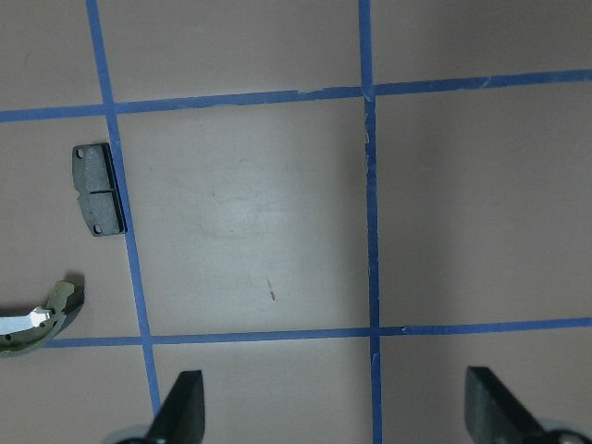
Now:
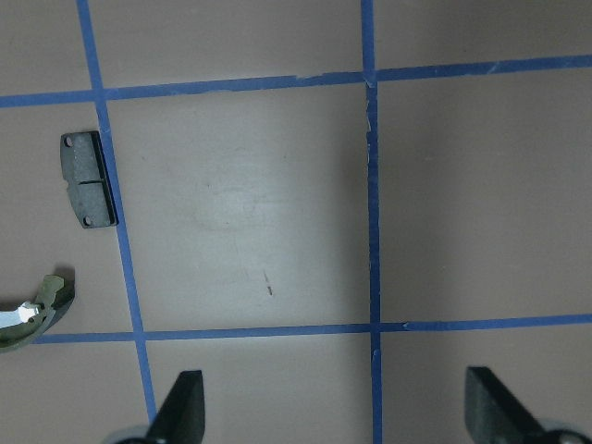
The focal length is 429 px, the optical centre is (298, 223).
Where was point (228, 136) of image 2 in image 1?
[232, 148]
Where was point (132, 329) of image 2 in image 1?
[139, 334]
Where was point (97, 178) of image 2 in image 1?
[107, 187]
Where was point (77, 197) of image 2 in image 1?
[87, 206]
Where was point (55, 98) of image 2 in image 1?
[67, 112]
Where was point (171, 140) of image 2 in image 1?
[178, 151]
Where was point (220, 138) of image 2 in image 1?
[225, 149]
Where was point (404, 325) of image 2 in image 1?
[403, 329]
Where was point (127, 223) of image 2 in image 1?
[135, 231]
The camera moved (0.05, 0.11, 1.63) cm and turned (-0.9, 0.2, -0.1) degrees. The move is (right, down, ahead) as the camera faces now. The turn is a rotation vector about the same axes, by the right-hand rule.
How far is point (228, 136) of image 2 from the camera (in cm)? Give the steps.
Match in image 1: (232, 148)
Lens distortion: small
With the camera's turn undone = (232, 148) rotated by (0.9, -0.2, 0.1) degrees = (230, 141)
Parallax in y = 141 - 136 = 5 px, too small to triangulate
Estimated depth ≈ 38.8 cm
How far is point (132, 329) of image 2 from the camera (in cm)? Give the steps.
Match in image 1: (139, 334)
Lens distortion: small
With the camera's turn undone = (139, 334) rotated by (0.9, -0.2, 0.1) degrees = (138, 327)
Parallax in x = 138 - 132 = 6 px, too small to triangulate
Estimated depth ≈ 44.3 cm
